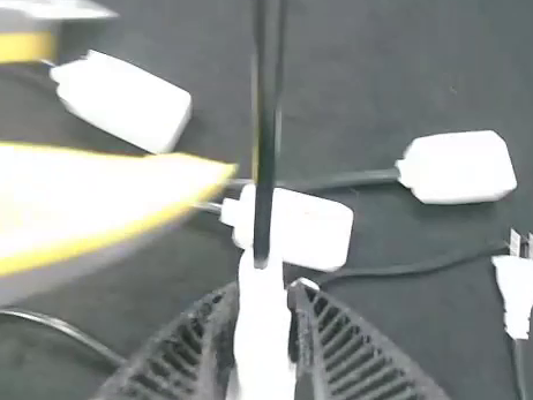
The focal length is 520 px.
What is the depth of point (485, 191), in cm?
26.5
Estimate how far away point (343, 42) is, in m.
0.296
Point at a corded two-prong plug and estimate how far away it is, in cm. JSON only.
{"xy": [520, 272], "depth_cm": 27.2}
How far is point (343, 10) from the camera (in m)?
0.302
